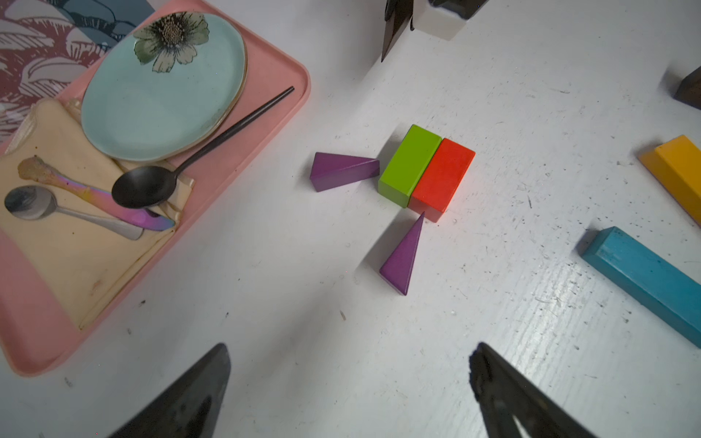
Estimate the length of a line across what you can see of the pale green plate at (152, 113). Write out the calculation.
Physical span ~ 19.6 cm
Edges: (83, 128), (245, 48)
Span in the image = sqrt((245 - 83)**2 + (128 - 48)**2) = 181 px
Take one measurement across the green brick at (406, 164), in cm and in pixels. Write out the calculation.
Physical span ~ 2.9 cm
Edges: (392, 157), (422, 172)
Span in the image = sqrt((422 - 392)**2 + (172 - 157)**2) = 34 px
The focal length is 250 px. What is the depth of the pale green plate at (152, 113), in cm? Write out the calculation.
Depth = focal length * physical span / span in the image = 250 * 19.6 / 181 = 27.1 cm
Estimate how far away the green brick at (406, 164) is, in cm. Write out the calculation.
Depth = focal length * physical span / span in the image = 250 * 2.9 / 34 = 21.3 cm
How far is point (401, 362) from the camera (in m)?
0.19
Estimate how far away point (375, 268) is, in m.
0.22
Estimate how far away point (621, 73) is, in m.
0.24
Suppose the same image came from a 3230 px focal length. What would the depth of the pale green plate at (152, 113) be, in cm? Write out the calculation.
Depth = focal length * physical span / span in the image = 3230 * 19.6 / 181 = 349.8 cm
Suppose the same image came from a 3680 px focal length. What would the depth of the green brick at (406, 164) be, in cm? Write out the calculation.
Depth = focal length * physical span / span in the image = 3680 * 2.9 / 34 = 313.9 cm
